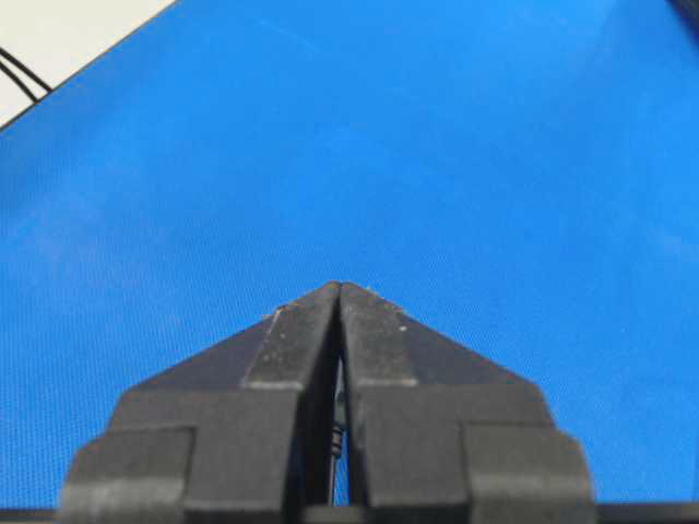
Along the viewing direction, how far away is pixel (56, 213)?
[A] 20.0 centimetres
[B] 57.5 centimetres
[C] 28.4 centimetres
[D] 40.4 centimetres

C

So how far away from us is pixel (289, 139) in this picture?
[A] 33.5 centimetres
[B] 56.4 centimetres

A

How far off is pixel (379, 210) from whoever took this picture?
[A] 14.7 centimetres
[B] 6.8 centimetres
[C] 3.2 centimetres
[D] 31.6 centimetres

D

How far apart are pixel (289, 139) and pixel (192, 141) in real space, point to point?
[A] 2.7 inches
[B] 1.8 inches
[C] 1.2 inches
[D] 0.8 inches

B

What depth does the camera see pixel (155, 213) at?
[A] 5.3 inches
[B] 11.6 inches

B

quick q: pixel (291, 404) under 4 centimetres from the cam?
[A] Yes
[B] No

B

